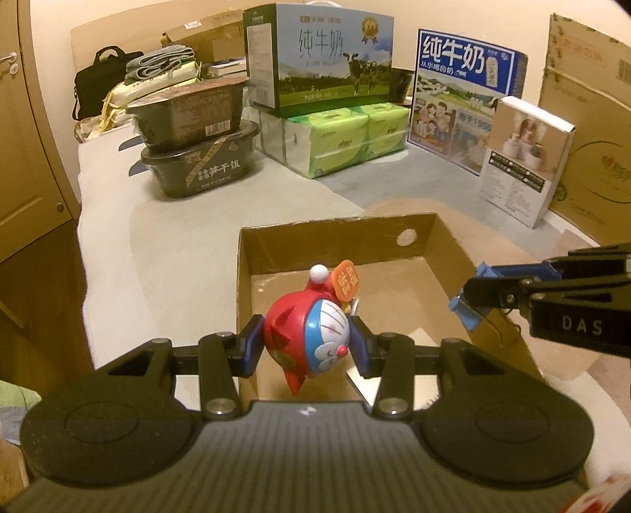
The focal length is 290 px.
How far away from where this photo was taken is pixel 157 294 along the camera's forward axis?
0.984ft

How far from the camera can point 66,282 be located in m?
0.926

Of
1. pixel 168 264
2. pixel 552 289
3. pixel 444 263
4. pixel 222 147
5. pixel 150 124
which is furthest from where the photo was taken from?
pixel 222 147

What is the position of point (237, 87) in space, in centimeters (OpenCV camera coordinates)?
(-10.9, -25.2, 39.8)

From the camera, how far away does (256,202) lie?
0.437m

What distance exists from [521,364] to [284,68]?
487mm

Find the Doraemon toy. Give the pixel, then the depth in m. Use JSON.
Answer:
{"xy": [311, 339], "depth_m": 0.127}

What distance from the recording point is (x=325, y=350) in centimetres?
12.8

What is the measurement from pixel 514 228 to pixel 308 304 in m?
0.427

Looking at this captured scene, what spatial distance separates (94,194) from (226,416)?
0.624 metres

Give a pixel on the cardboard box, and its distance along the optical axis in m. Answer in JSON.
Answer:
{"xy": [339, 241], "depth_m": 0.305}

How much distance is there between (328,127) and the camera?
438 millimetres

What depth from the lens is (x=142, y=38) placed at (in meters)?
0.935

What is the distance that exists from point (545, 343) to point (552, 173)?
0.865ft

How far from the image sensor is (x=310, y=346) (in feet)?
0.416

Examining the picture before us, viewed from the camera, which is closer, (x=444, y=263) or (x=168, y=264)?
(x=444, y=263)

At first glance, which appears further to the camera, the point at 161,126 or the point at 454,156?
the point at 454,156

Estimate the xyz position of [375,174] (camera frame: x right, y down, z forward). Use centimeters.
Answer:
(12.0, -13.4, 50.3)

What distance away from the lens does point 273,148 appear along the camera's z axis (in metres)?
0.524
